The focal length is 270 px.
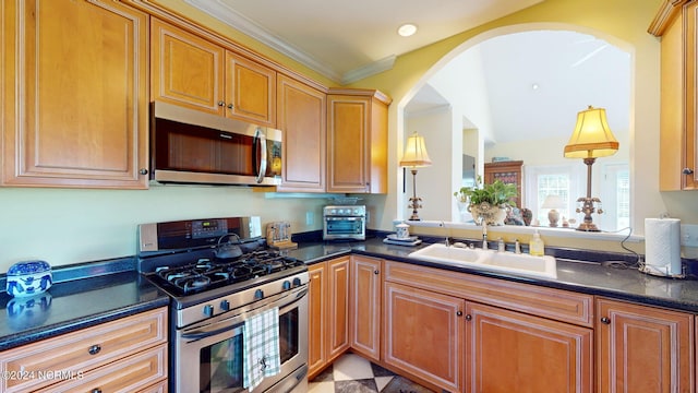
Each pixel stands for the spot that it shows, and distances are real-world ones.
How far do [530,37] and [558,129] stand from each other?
247cm

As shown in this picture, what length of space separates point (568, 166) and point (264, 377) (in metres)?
7.10

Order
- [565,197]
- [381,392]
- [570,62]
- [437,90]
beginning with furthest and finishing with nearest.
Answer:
1. [565,197]
2. [570,62]
3. [437,90]
4. [381,392]

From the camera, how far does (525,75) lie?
17.5 ft

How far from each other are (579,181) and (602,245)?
17.5 feet

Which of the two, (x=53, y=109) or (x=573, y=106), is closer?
(x=53, y=109)

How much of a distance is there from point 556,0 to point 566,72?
173 inches

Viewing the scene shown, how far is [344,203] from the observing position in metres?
2.80

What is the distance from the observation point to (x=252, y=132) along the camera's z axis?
5.85 feet

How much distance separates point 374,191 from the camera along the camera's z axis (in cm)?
250

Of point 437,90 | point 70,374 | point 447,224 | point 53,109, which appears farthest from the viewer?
point 437,90

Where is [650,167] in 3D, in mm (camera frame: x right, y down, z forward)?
(1739, -167, 1552)

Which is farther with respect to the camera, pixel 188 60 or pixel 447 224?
pixel 447 224

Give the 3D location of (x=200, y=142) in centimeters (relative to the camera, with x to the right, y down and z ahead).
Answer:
(-85, -31, 154)

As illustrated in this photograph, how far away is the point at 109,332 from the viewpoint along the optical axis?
1.00 m

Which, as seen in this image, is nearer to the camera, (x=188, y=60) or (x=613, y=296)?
(x=613, y=296)

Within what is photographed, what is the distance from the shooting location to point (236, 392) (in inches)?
52.2

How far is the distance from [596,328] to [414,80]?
7.08ft

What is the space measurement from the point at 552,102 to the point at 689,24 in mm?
5308

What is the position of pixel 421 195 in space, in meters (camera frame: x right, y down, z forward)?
(1.15, -0.01, 4.27)

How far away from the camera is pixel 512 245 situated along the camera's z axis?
2.02 meters

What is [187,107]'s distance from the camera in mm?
1516

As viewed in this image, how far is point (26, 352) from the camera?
848mm
